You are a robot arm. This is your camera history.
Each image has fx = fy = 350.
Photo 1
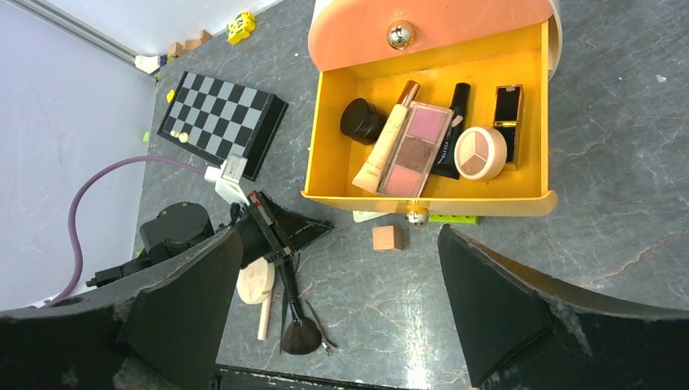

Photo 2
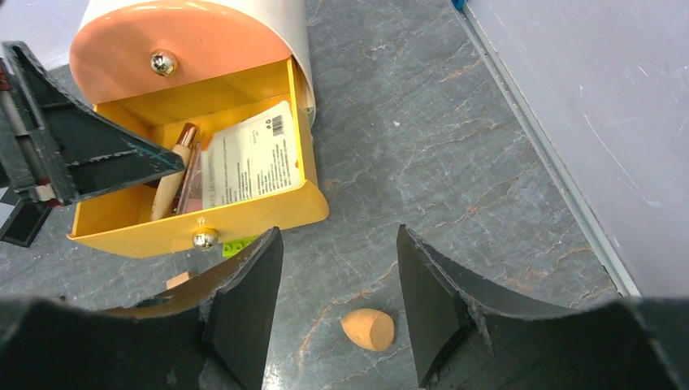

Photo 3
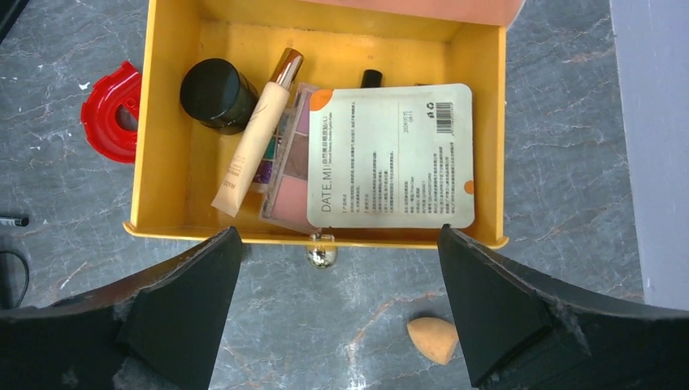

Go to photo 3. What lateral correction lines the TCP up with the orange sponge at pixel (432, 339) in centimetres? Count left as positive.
-8.7
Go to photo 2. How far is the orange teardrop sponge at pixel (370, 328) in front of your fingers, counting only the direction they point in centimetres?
3.6
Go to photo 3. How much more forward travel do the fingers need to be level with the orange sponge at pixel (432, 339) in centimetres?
2.3
